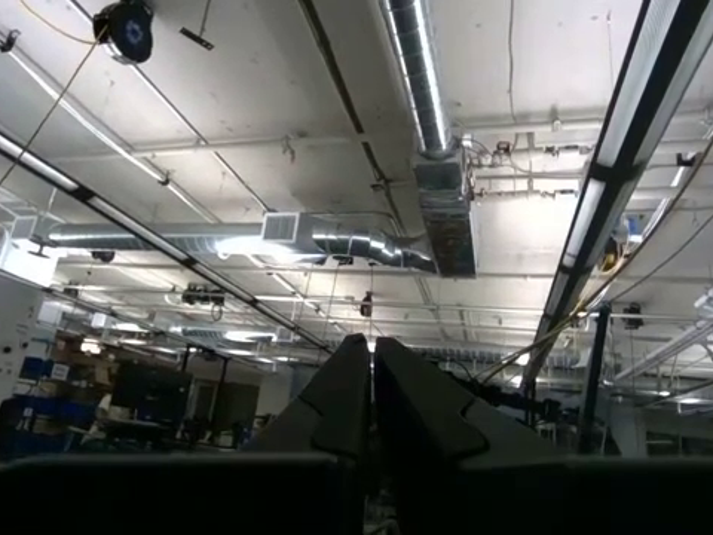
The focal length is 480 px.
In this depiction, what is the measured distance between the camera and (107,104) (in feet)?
8.886

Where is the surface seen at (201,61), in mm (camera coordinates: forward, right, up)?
(2323, -764, 1010)

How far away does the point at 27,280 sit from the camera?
4.640 m

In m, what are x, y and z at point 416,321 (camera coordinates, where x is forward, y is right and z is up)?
(4.866, 0.595, -0.545)

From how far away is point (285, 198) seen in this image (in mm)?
3393

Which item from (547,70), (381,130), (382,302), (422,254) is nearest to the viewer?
(547,70)

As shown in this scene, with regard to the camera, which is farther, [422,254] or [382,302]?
[382,302]

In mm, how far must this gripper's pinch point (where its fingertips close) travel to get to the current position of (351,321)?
4844

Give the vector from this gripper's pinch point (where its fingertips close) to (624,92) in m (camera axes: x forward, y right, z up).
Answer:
(1.352, 0.786, 0.535)

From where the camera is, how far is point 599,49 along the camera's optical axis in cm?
195.4

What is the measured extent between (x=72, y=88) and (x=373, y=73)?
67.64 inches

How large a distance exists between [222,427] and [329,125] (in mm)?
3065

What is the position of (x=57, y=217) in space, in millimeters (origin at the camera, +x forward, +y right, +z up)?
(4265, -2762, 458)

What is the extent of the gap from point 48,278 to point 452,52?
456.4 centimetres

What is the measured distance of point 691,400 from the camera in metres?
4.131

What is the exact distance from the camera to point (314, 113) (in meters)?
2.567

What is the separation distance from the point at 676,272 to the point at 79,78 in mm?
3878

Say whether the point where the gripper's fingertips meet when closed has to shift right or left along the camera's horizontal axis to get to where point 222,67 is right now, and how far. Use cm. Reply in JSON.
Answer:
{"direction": "left", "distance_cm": 67.1}

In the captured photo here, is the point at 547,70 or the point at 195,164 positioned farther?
the point at 195,164

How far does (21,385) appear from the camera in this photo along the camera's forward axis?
4.544m

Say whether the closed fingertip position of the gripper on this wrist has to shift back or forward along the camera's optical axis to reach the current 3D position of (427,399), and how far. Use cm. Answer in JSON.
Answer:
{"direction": "back", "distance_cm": 3.5}

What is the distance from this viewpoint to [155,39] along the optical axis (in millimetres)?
2234

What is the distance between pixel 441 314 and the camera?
477.6 cm

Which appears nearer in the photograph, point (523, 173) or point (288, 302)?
point (523, 173)

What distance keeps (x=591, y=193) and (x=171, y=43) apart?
198.6 cm

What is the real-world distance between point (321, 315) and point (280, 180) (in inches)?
79.47

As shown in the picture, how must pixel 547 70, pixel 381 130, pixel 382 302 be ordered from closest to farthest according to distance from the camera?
pixel 547 70, pixel 381 130, pixel 382 302
